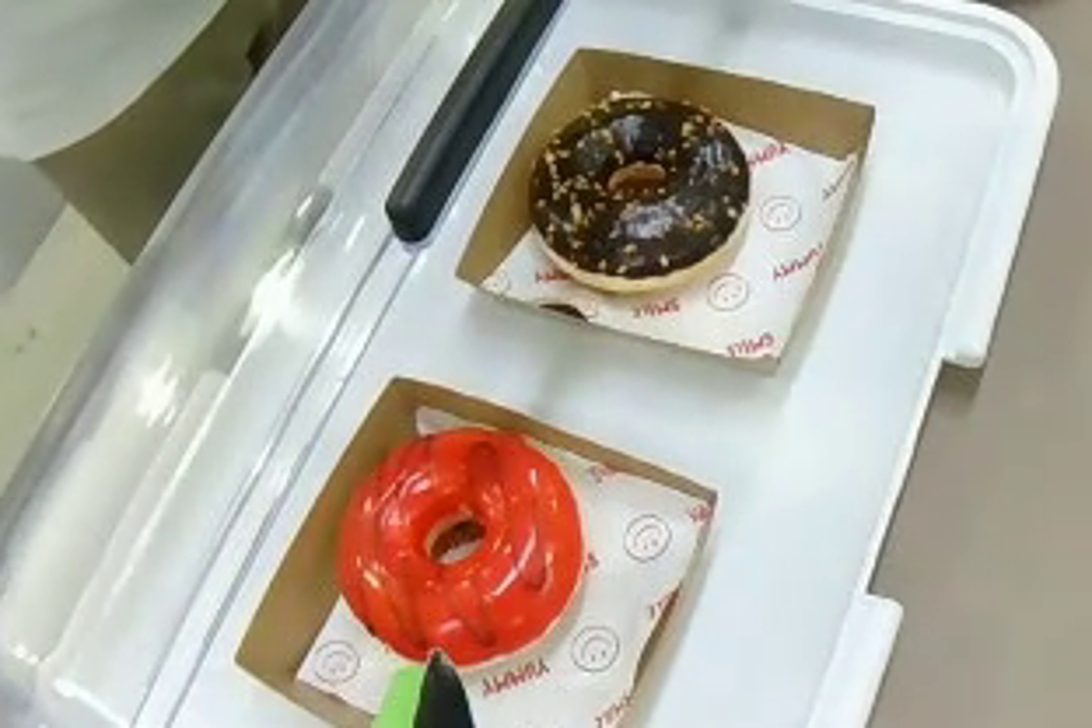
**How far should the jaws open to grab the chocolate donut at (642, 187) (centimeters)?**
9.1 cm.

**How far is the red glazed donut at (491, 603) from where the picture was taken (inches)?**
17.0 in.

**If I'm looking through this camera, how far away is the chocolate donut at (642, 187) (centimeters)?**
52.6 cm.

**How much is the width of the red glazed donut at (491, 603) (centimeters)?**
9.1 cm.

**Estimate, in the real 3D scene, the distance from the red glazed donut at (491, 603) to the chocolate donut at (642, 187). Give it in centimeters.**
18.6 cm.

